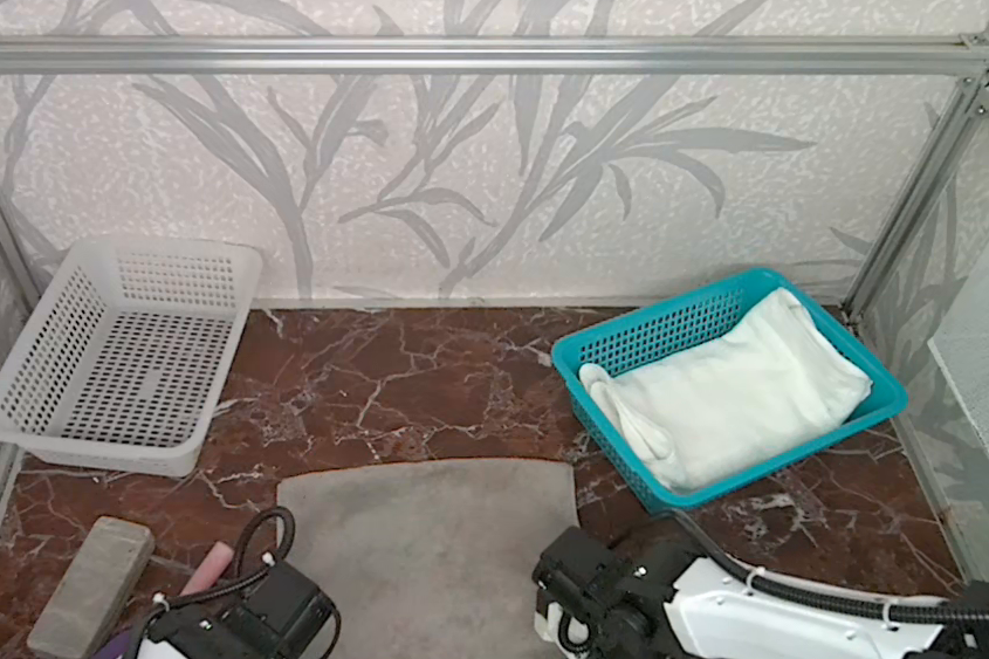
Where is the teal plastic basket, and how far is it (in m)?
(674, 323), 1.129 m
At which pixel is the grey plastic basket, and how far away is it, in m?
(132, 342), 1.204 m
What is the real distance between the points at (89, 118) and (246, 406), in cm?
40.6
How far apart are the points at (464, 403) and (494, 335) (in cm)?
12.6
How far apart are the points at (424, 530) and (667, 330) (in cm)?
42.1
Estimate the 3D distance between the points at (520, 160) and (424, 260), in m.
0.20
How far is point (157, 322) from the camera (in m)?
1.23
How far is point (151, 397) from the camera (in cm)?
114.1
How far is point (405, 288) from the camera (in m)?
1.27
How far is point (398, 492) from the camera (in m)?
1.03
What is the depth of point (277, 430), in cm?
111.4
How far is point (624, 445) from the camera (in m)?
0.97
